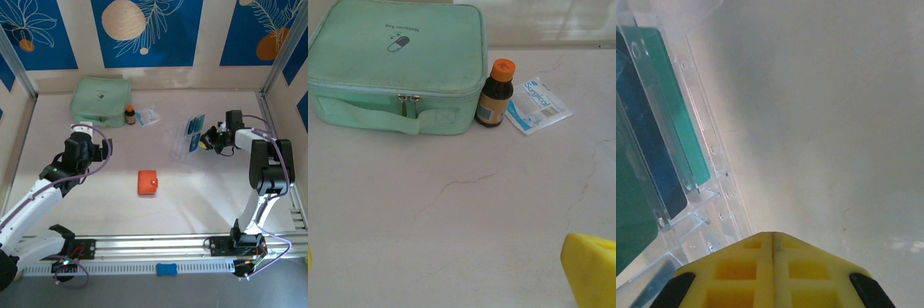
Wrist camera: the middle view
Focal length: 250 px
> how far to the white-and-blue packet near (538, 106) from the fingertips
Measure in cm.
about 38.3 centimeters
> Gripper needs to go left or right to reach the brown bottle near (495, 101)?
right
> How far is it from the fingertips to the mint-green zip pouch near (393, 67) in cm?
about 28.5 centimeters
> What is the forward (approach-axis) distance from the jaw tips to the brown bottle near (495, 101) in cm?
about 27.4 centimeters
